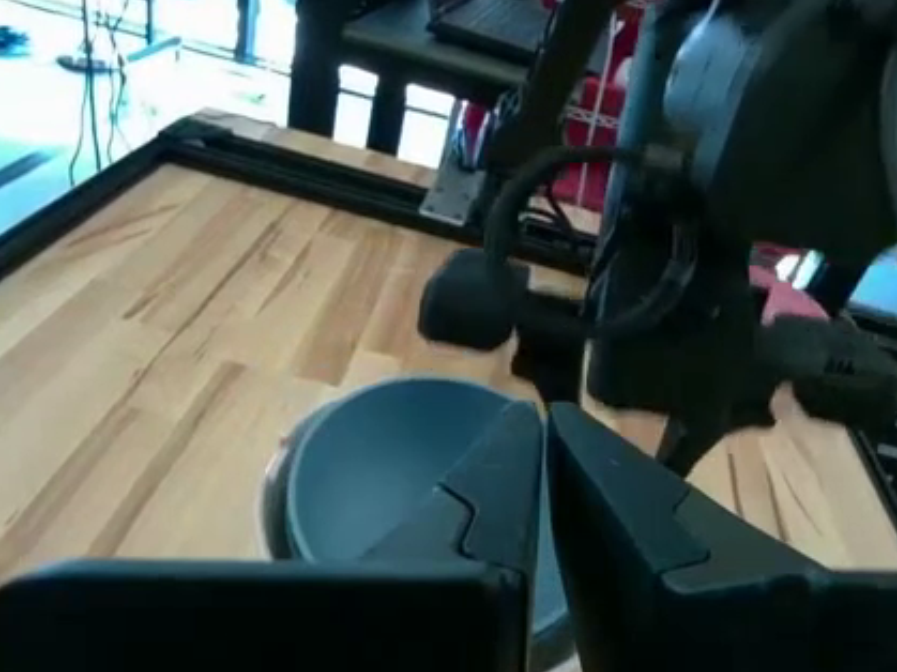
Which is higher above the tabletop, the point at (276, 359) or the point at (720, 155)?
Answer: The point at (720, 155).
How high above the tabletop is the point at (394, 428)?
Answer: 95 mm.
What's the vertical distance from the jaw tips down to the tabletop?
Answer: 284 mm.
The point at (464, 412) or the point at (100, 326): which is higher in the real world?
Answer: The point at (464, 412).
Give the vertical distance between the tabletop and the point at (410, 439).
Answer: 91 mm.
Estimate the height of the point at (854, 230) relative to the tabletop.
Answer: 297 mm.
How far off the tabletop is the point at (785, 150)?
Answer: 312 mm.
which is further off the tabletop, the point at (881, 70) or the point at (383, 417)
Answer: The point at (881, 70).
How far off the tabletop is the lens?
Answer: 357 mm.
